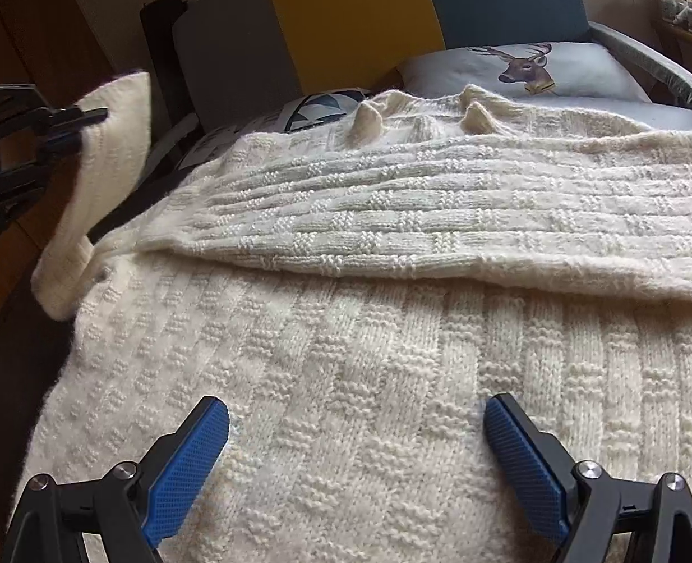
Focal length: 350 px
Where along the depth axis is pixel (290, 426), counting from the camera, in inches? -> Approximately 4.6 in.
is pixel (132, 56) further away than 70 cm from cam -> yes
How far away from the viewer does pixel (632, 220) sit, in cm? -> It's roughly 11.8 cm from the lens.
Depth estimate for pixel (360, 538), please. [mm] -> 83 mm.
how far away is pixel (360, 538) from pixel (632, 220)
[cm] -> Best guess: 17.2 cm.
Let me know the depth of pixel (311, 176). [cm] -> The camera is 22.3 cm from pixel (311, 176).
